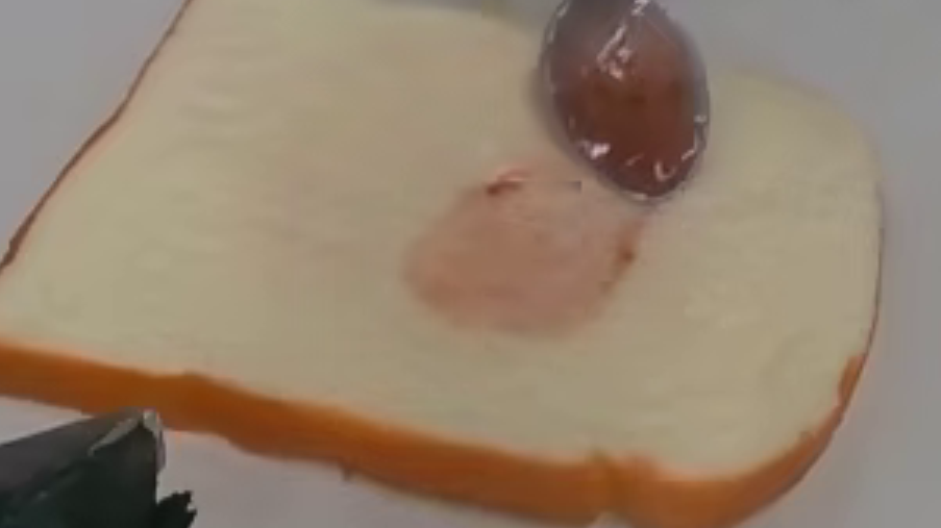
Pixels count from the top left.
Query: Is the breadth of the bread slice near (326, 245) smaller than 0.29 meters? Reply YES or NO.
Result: YES
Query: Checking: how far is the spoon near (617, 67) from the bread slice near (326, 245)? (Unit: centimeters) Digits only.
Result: 6
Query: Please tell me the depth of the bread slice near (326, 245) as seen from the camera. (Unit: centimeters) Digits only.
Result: 21
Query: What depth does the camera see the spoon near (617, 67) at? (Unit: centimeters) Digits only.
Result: 22
